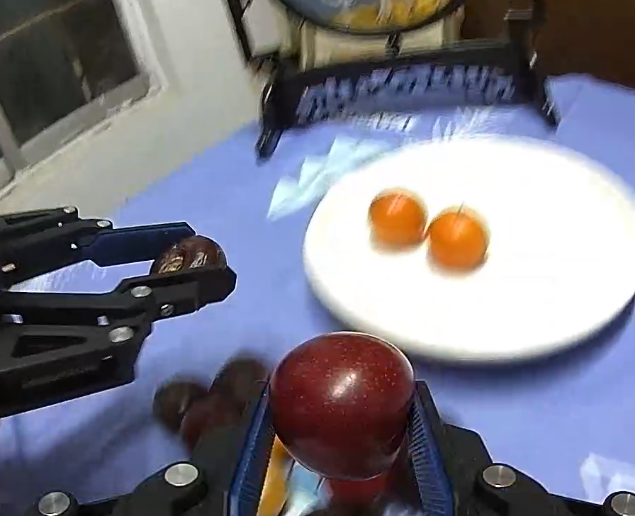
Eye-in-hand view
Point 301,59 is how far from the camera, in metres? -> 1.557 metres.
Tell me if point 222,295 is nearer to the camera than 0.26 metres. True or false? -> True.
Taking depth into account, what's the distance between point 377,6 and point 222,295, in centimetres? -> 46.3 centimetres.
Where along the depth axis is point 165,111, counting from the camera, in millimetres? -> 1360 millimetres.
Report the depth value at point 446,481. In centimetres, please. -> 7.2 centimetres.
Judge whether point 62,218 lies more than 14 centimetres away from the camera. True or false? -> True.
